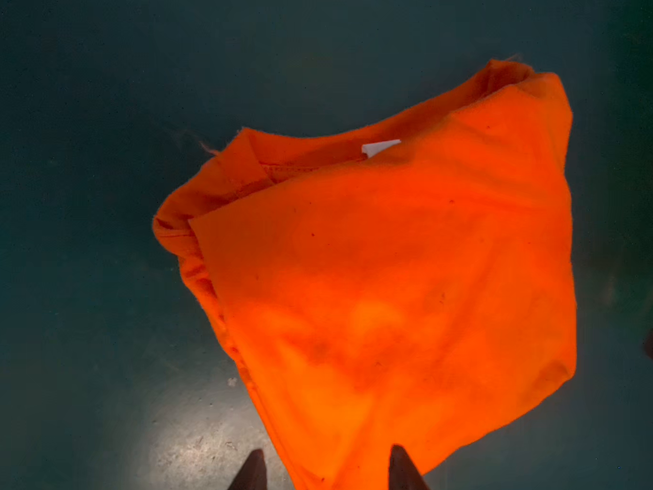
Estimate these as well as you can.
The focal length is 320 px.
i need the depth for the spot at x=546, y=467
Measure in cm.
Around 25.2 centimeters
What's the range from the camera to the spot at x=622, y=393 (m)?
Around 0.264 meters
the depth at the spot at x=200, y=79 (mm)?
Around 188 millimeters
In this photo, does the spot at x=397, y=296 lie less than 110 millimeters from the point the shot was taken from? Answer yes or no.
No
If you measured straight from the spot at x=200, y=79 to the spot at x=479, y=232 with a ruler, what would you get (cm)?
Around 18.5 centimeters
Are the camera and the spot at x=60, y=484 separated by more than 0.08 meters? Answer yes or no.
Yes
